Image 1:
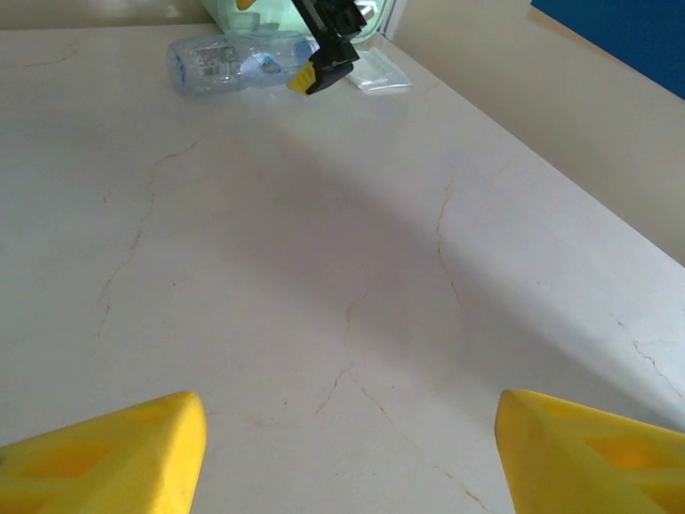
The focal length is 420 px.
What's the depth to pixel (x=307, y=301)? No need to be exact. 31 cm.
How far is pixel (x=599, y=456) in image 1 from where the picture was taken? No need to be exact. 6 cm.
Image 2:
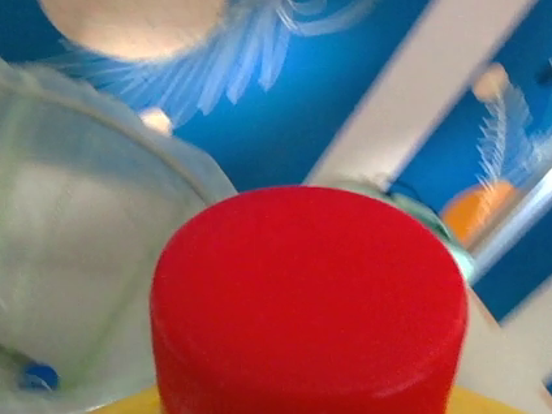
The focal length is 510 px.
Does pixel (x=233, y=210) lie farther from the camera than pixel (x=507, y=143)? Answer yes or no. No.
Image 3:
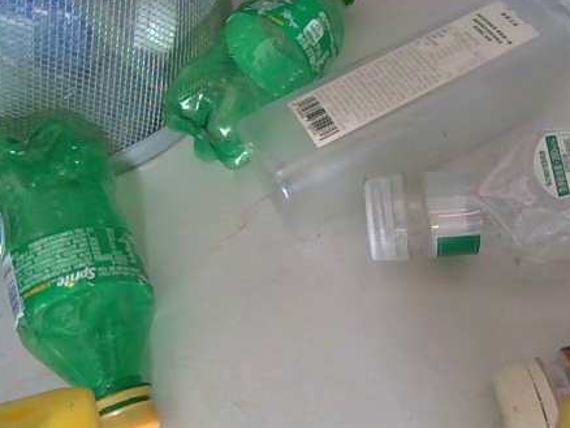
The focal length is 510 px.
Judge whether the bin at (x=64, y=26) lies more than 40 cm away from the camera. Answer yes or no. No.
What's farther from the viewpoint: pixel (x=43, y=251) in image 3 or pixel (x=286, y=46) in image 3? Pixel (x=286, y=46) in image 3.
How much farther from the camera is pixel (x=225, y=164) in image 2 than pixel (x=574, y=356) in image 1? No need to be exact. 28 cm.
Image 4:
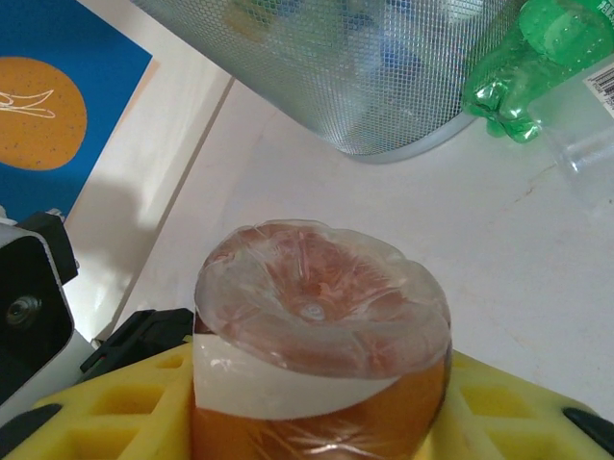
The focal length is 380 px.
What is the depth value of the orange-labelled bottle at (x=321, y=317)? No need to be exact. 7 cm.
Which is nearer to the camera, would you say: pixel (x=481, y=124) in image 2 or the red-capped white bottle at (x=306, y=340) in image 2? The red-capped white bottle at (x=306, y=340) in image 2.
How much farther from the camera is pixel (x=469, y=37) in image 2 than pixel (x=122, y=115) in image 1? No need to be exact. 24 cm.
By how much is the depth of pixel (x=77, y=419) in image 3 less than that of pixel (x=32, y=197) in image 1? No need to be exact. 21 cm.
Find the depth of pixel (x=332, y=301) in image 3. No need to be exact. 25 cm.
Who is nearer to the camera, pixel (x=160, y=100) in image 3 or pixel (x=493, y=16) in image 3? Pixel (x=493, y=16) in image 3.
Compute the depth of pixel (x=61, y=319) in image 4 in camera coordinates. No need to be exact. 11 cm.
